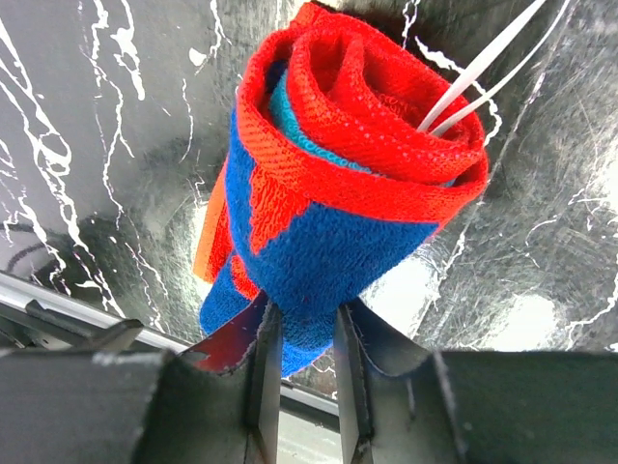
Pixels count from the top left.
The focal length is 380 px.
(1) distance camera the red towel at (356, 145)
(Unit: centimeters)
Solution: The red towel at (356, 145) appears at a camera distance of 8.0 centimeters.
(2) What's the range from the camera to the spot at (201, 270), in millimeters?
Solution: In this image, the depth of the spot at (201, 270) is roughly 182 millimeters.
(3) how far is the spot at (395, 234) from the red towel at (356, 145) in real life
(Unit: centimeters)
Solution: distance from the red towel at (356, 145) to the spot at (395, 234) is roughly 2.4 centimeters
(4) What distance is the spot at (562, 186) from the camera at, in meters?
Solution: Measured from the camera, the spot at (562, 186) is 0.123 meters away.
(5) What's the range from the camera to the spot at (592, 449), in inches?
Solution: In this image, the depth of the spot at (592, 449) is roughly 1.1 inches.
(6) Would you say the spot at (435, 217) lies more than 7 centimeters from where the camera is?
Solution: yes
